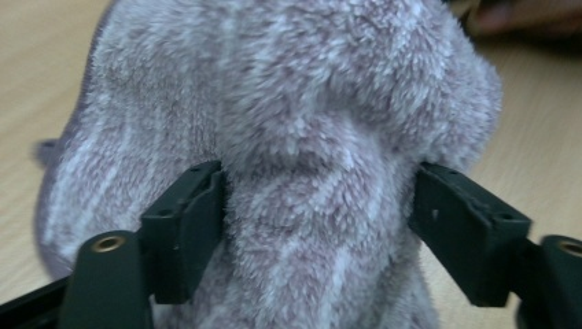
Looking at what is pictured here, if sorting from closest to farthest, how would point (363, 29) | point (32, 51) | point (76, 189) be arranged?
point (363, 29) → point (76, 189) → point (32, 51)

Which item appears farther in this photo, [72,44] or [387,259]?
[72,44]

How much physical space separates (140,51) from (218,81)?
0.033 metres

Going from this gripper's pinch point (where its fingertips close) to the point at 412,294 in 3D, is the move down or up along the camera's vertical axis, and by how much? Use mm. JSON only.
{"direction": "down", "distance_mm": 31}

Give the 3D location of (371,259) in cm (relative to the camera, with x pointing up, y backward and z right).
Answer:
(-2.6, -8.2, 2.2)

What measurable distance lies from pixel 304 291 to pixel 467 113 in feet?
0.232

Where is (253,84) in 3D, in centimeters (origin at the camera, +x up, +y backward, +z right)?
(2.2, -8.2, -1.0)

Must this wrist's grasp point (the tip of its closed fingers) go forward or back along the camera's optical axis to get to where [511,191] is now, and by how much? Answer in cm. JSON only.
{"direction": "forward", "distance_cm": 3.9}

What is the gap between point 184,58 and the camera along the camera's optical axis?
0.094 m

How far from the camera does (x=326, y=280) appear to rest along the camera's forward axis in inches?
3.08

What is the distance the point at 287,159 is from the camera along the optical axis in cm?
8.2

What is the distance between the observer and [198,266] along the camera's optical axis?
0.244 ft

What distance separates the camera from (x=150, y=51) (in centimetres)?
9.7

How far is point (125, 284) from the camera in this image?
2.04 inches

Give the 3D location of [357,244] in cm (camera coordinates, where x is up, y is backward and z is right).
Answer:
(-2.2, -8.1, 1.8)

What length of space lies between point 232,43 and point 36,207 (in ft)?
0.346

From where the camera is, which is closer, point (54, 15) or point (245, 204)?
point (245, 204)

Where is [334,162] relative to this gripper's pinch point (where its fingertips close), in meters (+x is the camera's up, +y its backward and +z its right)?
(0.008, 0.033, 0.002)

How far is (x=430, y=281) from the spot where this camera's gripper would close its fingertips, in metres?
0.066

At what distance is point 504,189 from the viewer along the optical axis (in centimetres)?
15.2

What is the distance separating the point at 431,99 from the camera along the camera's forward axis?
84mm

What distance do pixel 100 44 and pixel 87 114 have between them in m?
0.026

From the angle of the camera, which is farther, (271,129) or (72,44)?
(72,44)

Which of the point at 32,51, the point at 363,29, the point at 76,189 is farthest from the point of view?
the point at 32,51

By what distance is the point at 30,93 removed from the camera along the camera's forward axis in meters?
0.146

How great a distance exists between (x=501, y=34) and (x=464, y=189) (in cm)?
20.9

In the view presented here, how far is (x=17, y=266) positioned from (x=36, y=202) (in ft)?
0.083
